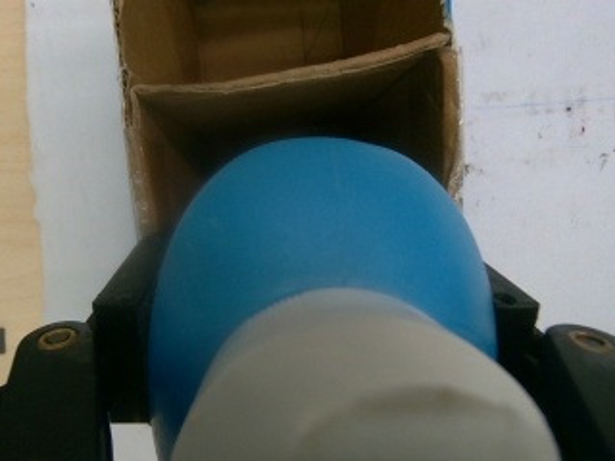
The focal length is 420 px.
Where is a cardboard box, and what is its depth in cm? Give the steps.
Position in the image: (231, 93)
Opposite edges: (126, 117), (456, 90)
Apparent size = √((456 - 126)² + (117 - 90)²) = 331 px
Real size ≈ 9.7 cm
Distance from the camera = focal length · real size / apparent size = 420 · 9.7 / 331 = 12.3 cm
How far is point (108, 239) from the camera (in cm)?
29.4
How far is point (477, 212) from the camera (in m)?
0.285
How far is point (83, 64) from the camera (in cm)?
28.5
